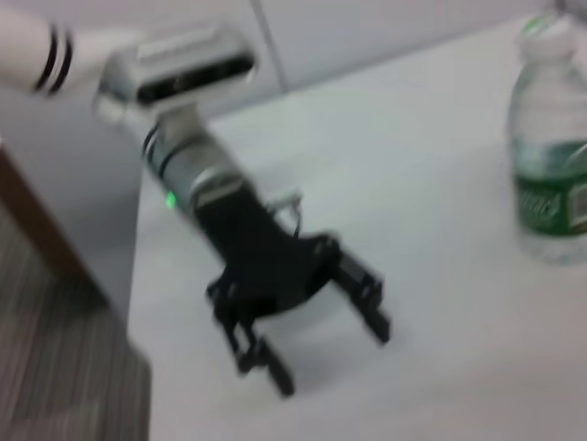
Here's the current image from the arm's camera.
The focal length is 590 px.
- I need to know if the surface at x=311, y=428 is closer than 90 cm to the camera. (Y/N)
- Y
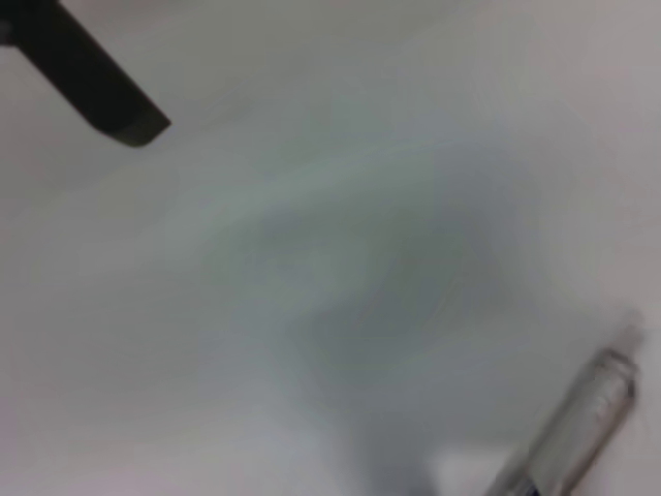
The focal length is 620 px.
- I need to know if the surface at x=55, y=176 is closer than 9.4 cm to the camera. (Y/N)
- N
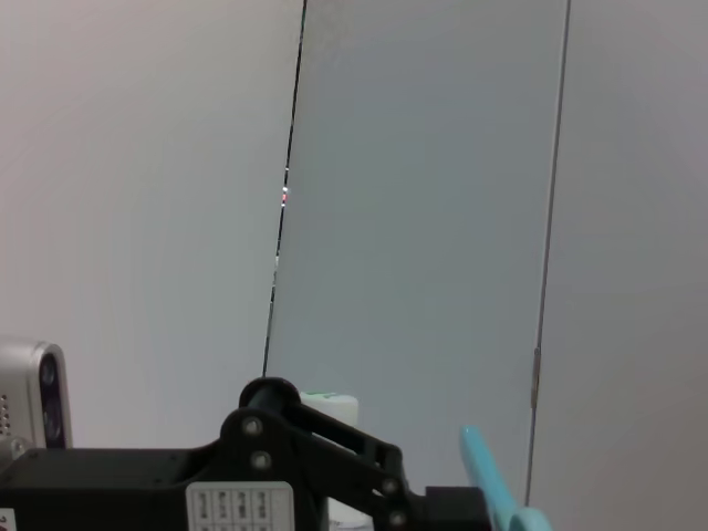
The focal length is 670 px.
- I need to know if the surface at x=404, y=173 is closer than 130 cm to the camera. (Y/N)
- Y
